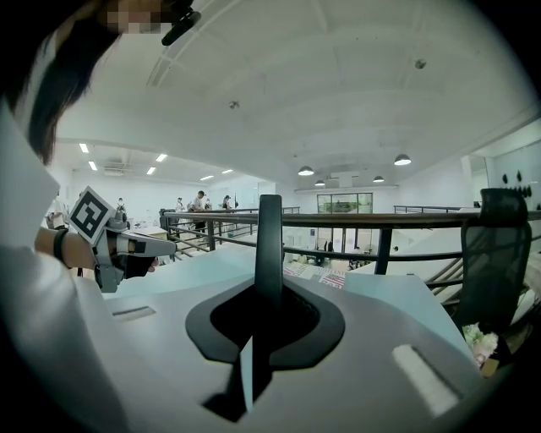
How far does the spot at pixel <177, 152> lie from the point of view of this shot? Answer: 2.18 m
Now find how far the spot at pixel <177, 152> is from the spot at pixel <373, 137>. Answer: 5.67 m
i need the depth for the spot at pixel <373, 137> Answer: 3.28 m
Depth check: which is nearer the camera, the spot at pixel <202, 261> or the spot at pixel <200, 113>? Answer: The spot at pixel <202, 261>
